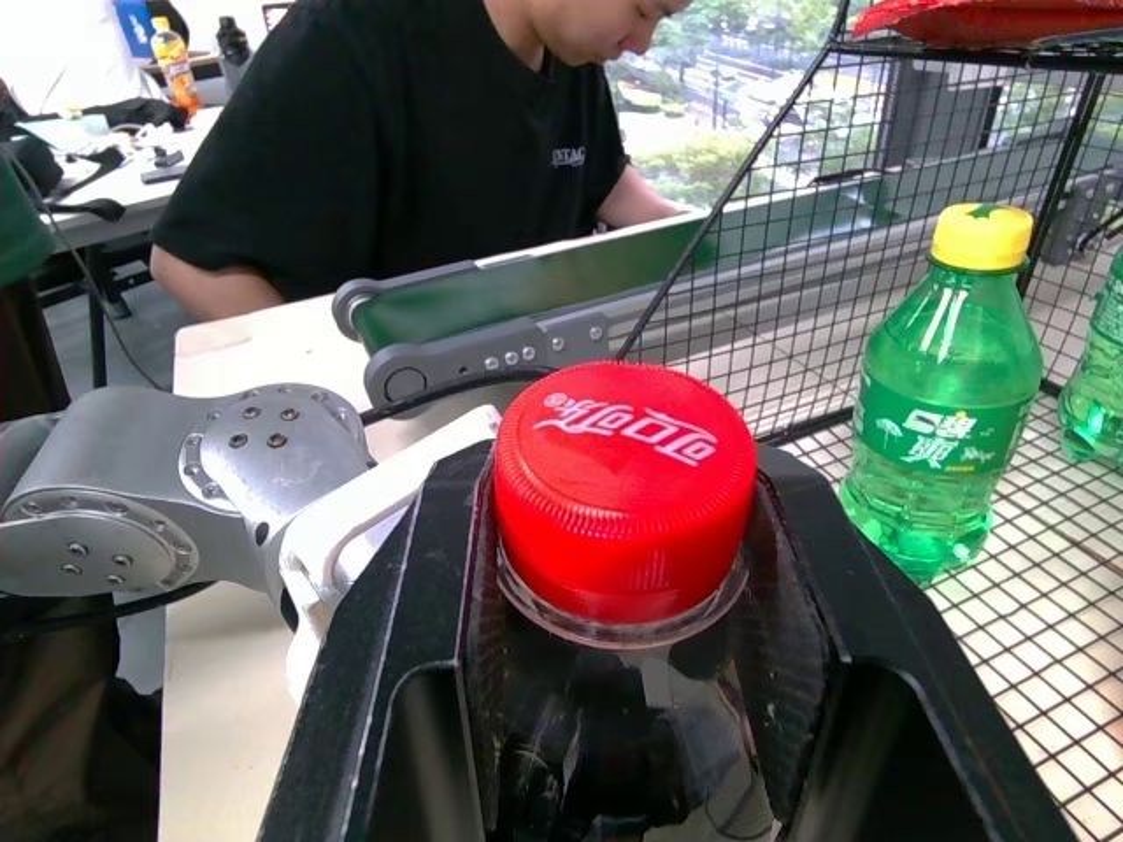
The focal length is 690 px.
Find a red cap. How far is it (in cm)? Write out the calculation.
Pixel: (623, 486)
Edge pixels: (495, 506), (750, 506)
Size in pixels = 750 − 495 = 255 px
Physical size ≈ 2.7 cm
Depth = focal length × physical size / size in pixels = 690 × 2.7 / 255 = 7.3 cm
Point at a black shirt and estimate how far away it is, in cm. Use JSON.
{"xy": [404, 121], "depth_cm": 67.9}
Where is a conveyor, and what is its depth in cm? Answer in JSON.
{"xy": [529, 314], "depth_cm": 42.9}
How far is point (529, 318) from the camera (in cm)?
41.2
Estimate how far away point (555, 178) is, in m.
0.82
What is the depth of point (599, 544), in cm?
6.6
